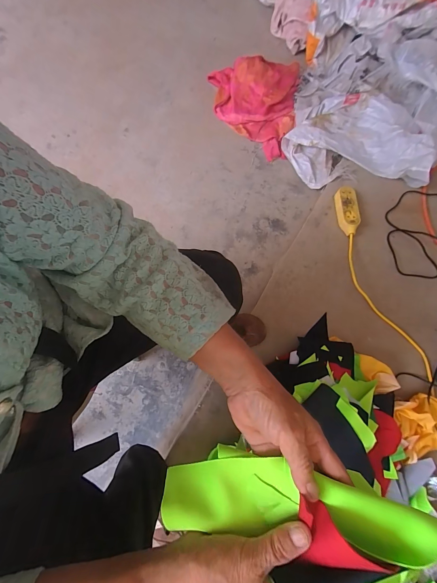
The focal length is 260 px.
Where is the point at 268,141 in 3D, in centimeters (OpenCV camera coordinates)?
(19.2, -57.5, 101.4)

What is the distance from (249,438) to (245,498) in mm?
51

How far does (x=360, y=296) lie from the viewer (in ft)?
2.530

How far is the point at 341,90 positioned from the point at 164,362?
3.783 feet

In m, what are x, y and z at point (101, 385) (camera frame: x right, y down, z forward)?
(-0.337, 0.270, 0.763)

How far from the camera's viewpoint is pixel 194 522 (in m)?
0.249

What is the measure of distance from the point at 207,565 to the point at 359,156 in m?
1.114

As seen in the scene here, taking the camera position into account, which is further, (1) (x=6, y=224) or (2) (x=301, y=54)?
(2) (x=301, y=54)

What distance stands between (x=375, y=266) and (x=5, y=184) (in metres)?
0.893

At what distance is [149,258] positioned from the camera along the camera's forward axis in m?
0.282

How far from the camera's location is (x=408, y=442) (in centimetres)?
61.8

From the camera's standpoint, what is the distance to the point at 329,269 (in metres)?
0.807

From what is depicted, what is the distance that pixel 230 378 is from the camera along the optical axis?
0.267 m

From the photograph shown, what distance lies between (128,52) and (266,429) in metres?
1.407

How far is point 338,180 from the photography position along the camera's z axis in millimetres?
899

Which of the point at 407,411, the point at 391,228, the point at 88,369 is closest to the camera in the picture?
the point at 88,369

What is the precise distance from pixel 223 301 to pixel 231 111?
100.0 centimetres

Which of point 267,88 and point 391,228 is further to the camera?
point 267,88

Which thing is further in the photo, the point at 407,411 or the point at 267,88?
the point at 267,88

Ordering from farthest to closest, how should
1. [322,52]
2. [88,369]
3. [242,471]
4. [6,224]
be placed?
[322,52] → [88,369] → [242,471] → [6,224]

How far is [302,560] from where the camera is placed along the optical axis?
0.219 m

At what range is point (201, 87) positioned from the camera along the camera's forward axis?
1047 mm

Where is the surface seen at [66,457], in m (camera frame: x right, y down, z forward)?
(-0.187, 0.204, 0.326)
